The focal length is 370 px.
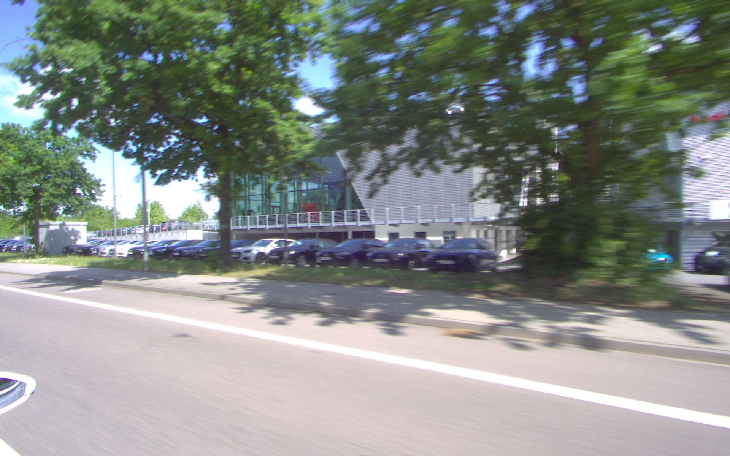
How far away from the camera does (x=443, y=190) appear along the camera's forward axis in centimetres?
2938

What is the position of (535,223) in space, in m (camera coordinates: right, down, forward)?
(4.19, -0.27, 9.22)

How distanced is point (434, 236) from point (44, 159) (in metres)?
27.2

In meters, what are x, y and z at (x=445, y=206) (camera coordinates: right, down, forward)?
(6.33, -2.17, 29.40)

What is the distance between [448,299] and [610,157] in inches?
252

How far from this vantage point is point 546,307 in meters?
7.12

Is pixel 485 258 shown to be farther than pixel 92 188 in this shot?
No

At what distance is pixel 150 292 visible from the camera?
10976mm

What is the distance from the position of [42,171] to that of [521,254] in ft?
103

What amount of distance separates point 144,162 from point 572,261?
15.9 meters

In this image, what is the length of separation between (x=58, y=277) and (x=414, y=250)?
14.4 meters

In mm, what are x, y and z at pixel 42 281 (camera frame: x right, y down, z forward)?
(-12158, 1668, 14049)

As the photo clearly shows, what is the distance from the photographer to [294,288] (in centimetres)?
1025

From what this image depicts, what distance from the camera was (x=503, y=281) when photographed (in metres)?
9.25

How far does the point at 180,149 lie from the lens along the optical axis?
17879 mm

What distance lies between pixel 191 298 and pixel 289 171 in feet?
18.2

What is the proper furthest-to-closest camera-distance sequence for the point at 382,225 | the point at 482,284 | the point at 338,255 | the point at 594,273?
the point at 382,225, the point at 338,255, the point at 482,284, the point at 594,273

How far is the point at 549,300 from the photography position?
766cm

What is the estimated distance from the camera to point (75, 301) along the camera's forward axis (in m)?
9.34

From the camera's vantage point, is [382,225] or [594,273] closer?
[594,273]

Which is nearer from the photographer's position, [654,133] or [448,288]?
[654,133]

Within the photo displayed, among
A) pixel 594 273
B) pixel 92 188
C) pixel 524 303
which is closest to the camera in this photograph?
pixel 524 303

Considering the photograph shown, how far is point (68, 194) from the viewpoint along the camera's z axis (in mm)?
24239
